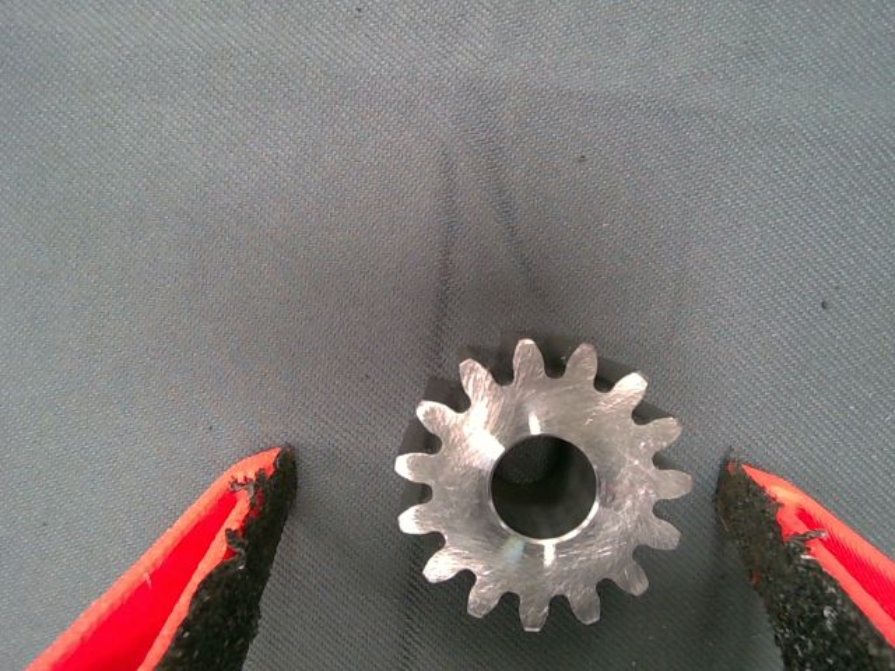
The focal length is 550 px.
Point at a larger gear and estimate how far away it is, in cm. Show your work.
Location: (539, 404)
Edge pixels: (431, 490), (688, 476)
Span in the image = sqrt((688 - 431)^2 + (490 - 476)^2) = 257 px
True span ≈ 3.6 cm
Distance = focal length * true span / span in the image = 550 * 3.6 / 257 = 7.7 cm
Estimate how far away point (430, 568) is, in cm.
7.8
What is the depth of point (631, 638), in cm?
10.5
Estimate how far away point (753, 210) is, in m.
0.10
